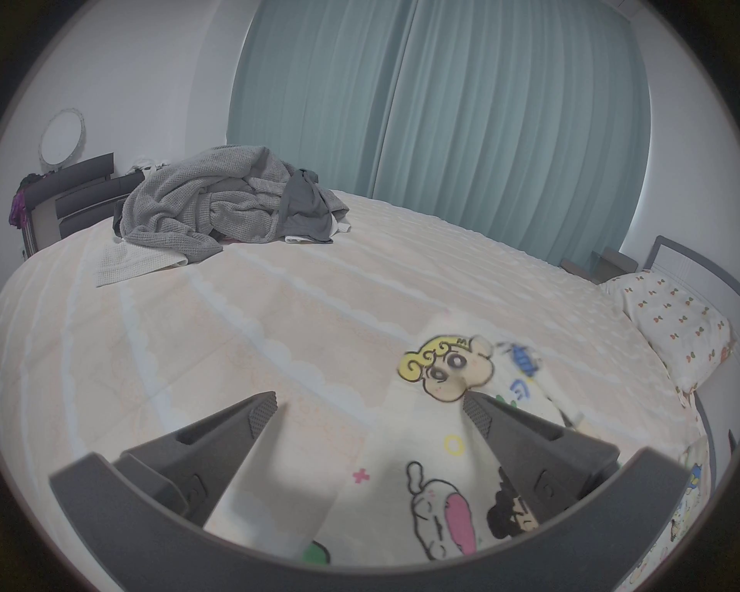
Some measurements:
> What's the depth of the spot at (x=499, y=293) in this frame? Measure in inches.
It's 11.2in away.
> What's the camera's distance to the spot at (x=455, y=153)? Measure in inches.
I'd estimate 36.4in.
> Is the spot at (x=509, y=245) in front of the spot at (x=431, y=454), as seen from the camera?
No.
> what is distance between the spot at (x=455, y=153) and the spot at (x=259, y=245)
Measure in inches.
Looks like 46.1in.
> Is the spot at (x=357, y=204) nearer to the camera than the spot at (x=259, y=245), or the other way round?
The spot at (x=259, y=245) is closer to the camera.
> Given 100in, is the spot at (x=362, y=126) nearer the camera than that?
Yes.
